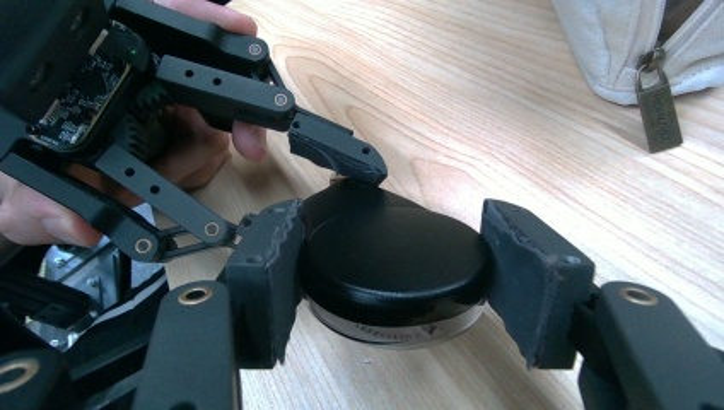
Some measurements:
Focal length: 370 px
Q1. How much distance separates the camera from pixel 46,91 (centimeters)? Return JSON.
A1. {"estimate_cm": 11.8}

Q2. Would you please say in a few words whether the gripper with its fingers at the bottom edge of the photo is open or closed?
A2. Closed around an object

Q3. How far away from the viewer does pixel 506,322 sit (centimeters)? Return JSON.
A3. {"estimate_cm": 8.1}

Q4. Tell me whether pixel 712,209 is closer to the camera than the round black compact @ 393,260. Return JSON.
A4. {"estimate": false}

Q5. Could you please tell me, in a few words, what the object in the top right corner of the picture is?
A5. A light-coloured zippered pouch

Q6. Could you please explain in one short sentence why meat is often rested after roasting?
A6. Resting helps the meat keep its juices when it is cut.

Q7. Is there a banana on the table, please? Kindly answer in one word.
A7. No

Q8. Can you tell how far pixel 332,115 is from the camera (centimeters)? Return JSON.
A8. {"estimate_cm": 20.5}

